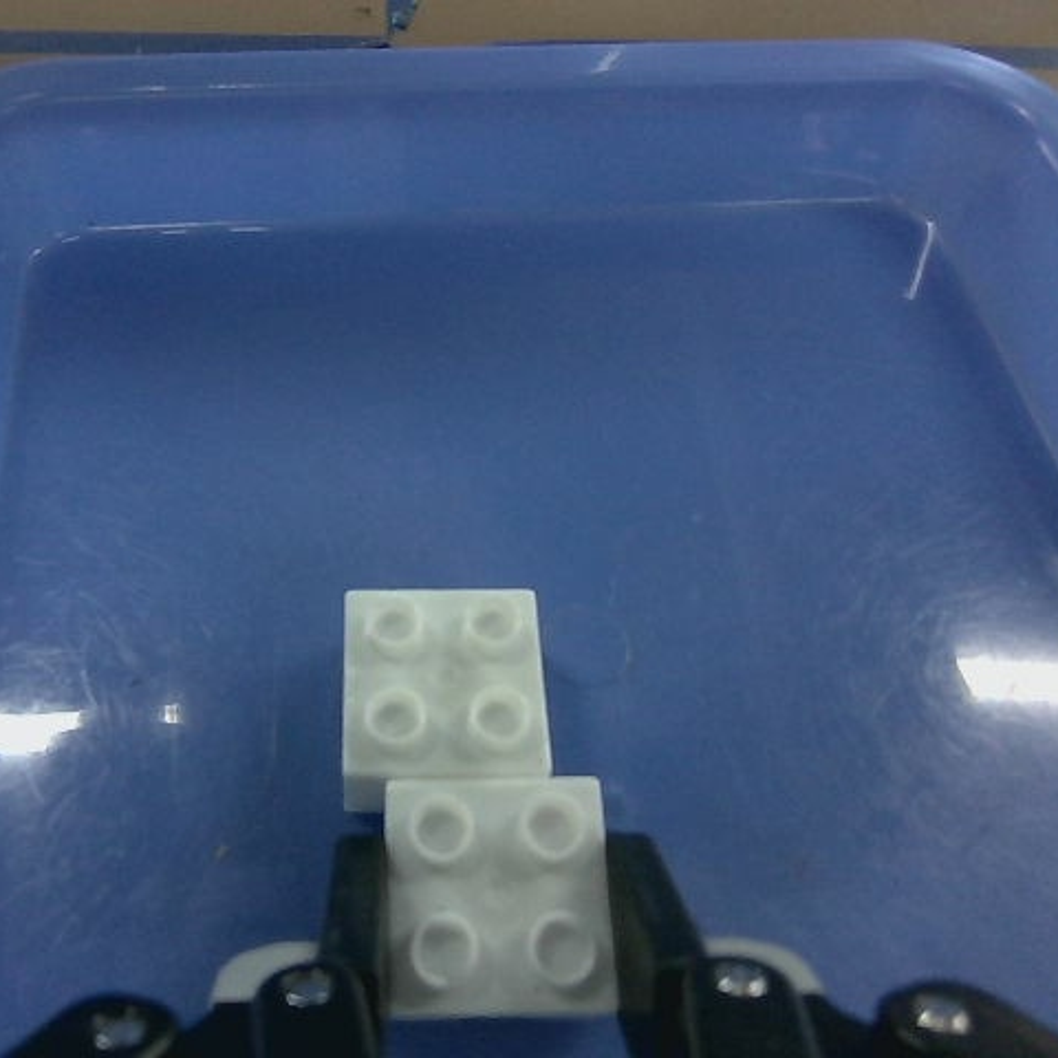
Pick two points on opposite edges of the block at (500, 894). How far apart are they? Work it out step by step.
Real span ≈ 3.1 cm
Endpoints: (499, 781), (503, 1015)
Span in the image = √((503 − 499)² + (1015 − 781)²) = 234 px
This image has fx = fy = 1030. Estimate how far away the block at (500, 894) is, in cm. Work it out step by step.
Distance = focal length × real span ÷ span in the image = 1030 × 3.1 ÷ 234 = 13.6 cm
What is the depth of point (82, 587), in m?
0.19
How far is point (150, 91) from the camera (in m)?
0.22
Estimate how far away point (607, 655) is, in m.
0.19
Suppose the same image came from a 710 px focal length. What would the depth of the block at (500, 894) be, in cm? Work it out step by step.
Distance = focal length × real span ÷ span in the image = 710 × 3.1 ÷ 234 = 9.4 cm
